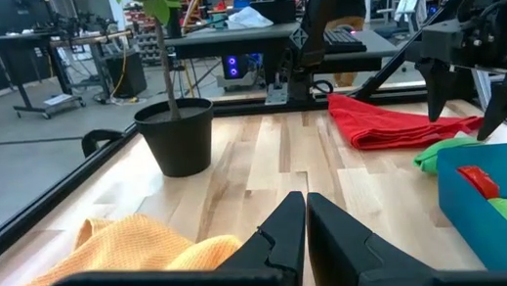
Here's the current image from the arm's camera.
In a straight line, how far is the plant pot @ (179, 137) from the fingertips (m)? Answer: 0.393 m
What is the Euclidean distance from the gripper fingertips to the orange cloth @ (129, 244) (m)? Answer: 0.273 m
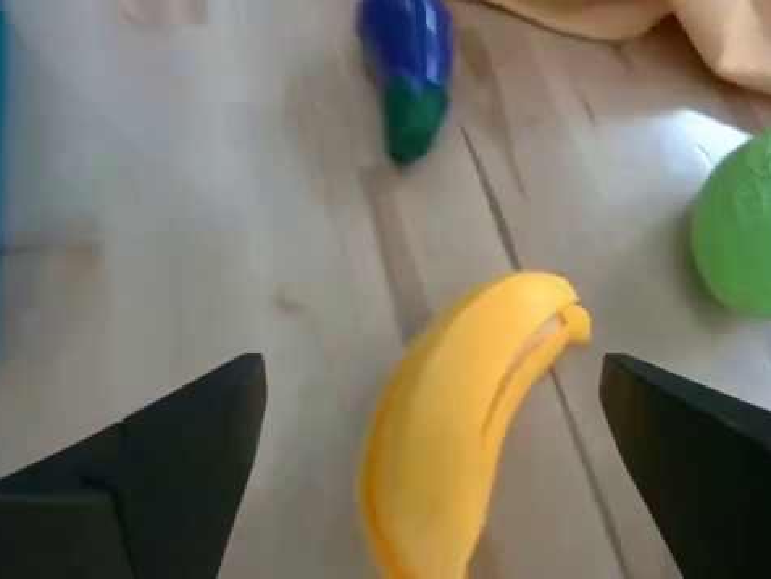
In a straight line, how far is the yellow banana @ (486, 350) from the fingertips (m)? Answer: 0.026 m
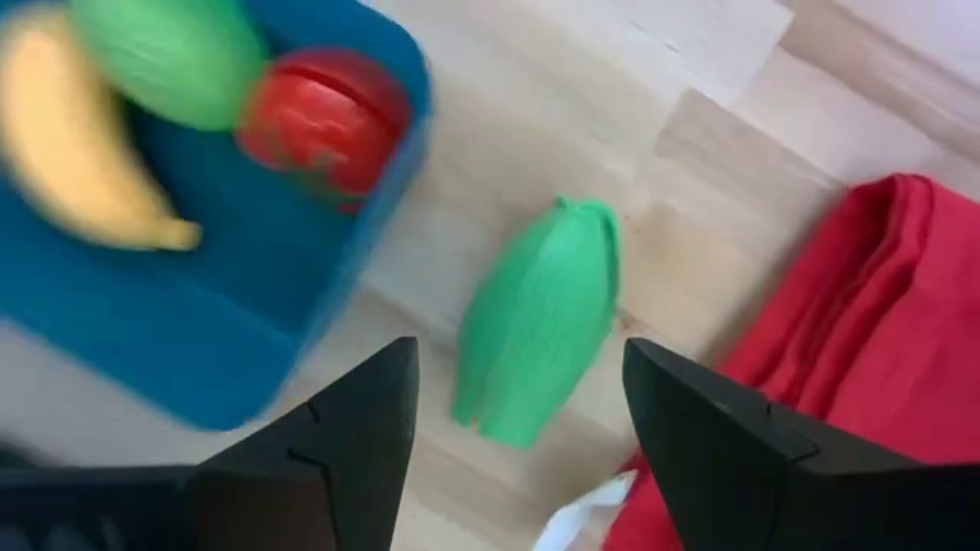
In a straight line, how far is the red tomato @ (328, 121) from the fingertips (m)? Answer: 0.105 m
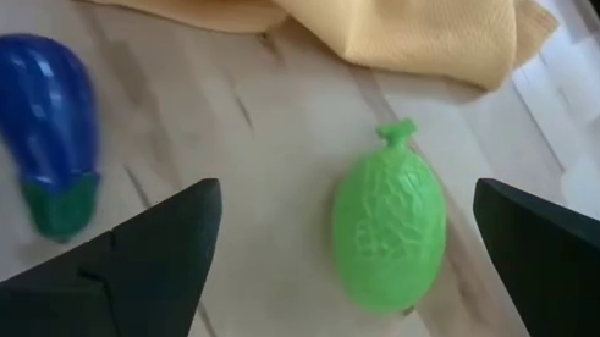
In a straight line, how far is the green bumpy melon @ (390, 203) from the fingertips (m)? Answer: 0.052 m
